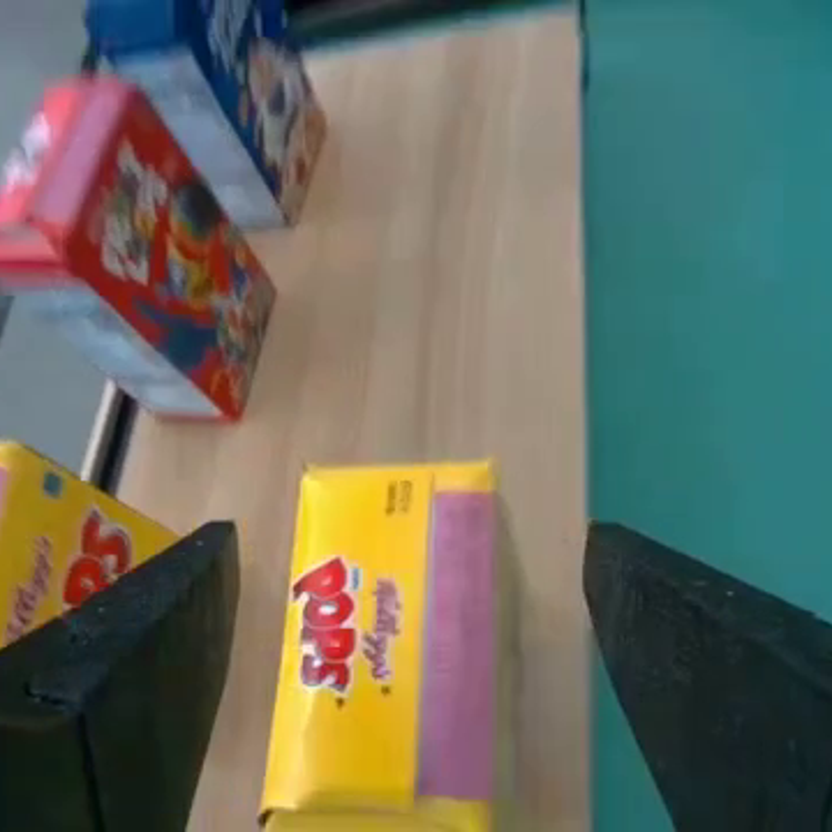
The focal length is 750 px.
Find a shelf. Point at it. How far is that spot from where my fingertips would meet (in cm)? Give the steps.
Where the fingertips would meet: pixel (415, 553), depth ≈ 11.0 cm
Shelf: pixel (502, 278), depth ≈ 31.4 cm
Forward = object depth - fingertip depth = 31.4 - 11.0 = 20.4 cm
Right of the fingertips ≈ 5.5 cm
Down from the fingertips ≈ -8.0 cm
Straight-line distance = √(forward² + right² + down²) = √(20.4² + 5.5² + (-8.0)²) = 22.6 cm
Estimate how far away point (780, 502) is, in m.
0.281
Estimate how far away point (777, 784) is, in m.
0.066
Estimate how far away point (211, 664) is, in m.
0.090
